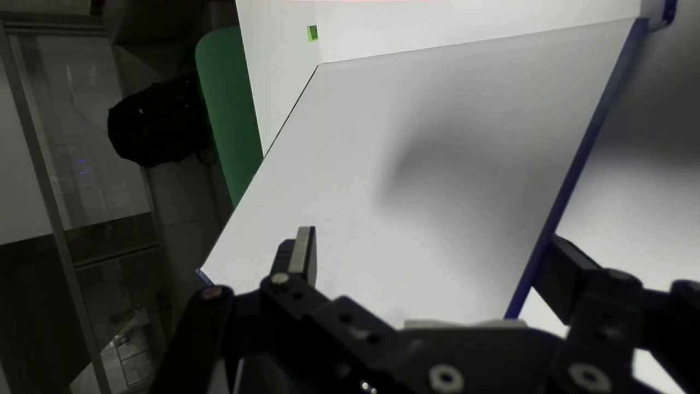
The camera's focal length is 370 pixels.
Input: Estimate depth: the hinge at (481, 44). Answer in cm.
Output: It's about 22.5 centimeters away.
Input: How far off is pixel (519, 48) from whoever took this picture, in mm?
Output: 204 millimeters from the camera.
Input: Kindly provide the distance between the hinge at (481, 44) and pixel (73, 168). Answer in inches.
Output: 98.2 inches
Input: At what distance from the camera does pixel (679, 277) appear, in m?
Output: It's 0.183 meters away.
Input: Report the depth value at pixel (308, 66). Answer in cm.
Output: Around 39.7 centimeters.
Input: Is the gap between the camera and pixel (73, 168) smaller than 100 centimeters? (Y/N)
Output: N
